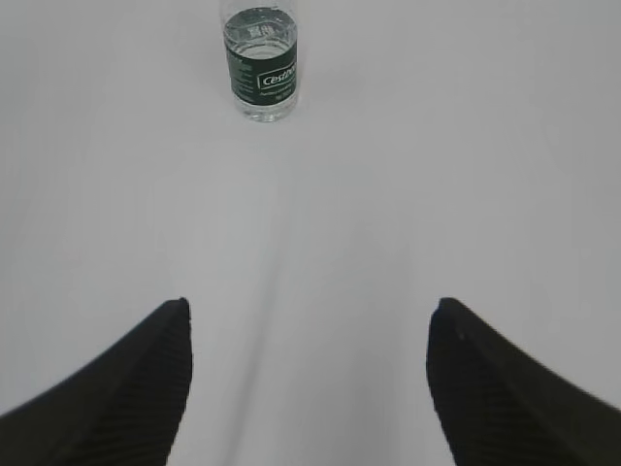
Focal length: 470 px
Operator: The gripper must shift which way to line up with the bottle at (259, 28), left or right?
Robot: The bottle at (259, 28)? left.
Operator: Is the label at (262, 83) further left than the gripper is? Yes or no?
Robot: yes
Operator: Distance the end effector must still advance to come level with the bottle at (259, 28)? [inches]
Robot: I'd say 11.6 in.
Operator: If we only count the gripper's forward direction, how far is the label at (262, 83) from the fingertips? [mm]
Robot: Approximately 312 mm.
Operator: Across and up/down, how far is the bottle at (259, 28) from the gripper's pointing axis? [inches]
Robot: You'd move 1.2 in left and 2.1 in up.
